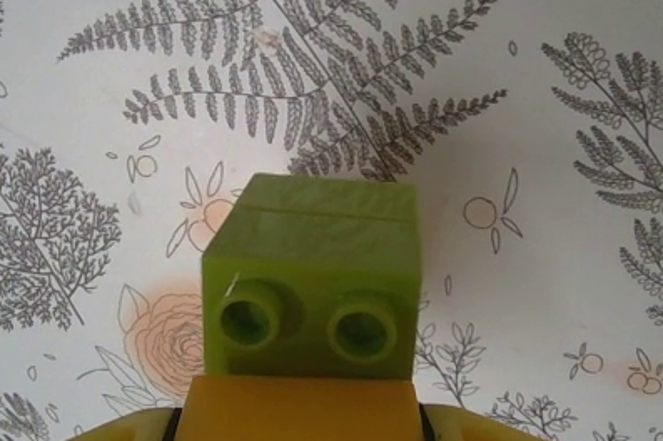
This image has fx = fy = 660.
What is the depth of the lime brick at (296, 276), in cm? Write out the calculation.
Real size: about 3.1 cm
Opposite edges: (202, 273), (419, 280)
Apparent size = sqrt((419 - 202)^2 + (280 - 273)^2) = 217 px
Distance = focal length * real size / apparent size = 660 * 3.1 / 217 = 9.4 cm
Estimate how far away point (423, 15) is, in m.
0.15
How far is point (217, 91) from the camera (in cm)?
16.4
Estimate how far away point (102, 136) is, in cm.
17.4
